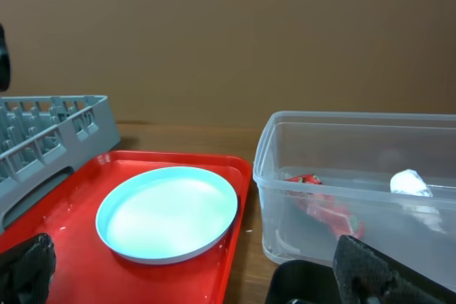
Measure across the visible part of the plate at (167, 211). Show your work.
Real span ≈ 18.0 cm
Opposite edges: (98, 234), (236, 197)
Span in pixels = √((236 − 98)² + (234 − 197)²) = 143 px
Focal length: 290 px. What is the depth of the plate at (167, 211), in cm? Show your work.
Depth = focal length × real span ÷ span in pixels = 290 × 18.0 ÷ 143 = 36.5 cm
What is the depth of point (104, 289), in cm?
30.0
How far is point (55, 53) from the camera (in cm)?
72.1
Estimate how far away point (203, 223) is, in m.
0.370
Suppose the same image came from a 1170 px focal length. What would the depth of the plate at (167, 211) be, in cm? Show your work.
Depth = focal length × real span ÷ span in pixels = 1170 × 18.0 ÷ 143 = 147.3 cm
